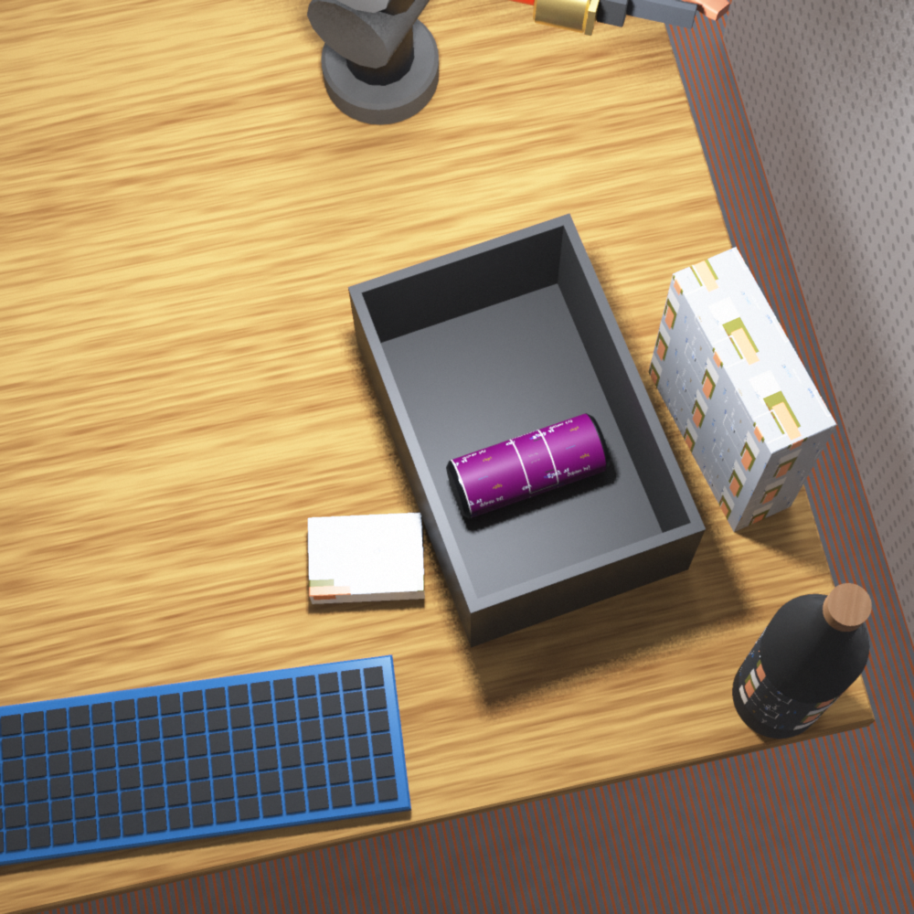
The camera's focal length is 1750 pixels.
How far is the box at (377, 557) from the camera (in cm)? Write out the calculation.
Physical size: about 9.7 cm
Edge pixels: (309, 561), (423, 555)
Apparent size = sqrt((423 - 309)^2 + (561 - 555)^2) = 114 px
Distance = focal length * physical size / apparent size = 1750 * 9.7 / 114 = 148.9 cm
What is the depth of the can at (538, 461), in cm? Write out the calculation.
Physical size: about 13.7 cm
Edge pixels: (452, 491), (603, 439)
Apparent size = sqrt((603 - 452)^2 + (491 - 439)^2) = 160 px
Distance = focal length * physical size / apparent size = 1750 * 13.7 / 160 = 149.8 cm
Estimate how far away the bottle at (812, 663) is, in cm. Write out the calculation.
Physical size: about 7.3 cm
Edge pixels: (768, 622), (842, 692)
Apparent size = sqrt((842 - 768)^2 + (692 - 622)^2) = 102 px
Distance = focal length * physical size / apparent size = 1750 * 7.3 / 102 = 125.2 cm
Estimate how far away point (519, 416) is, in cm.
155.7
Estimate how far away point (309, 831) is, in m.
1.441
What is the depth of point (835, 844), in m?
2.323
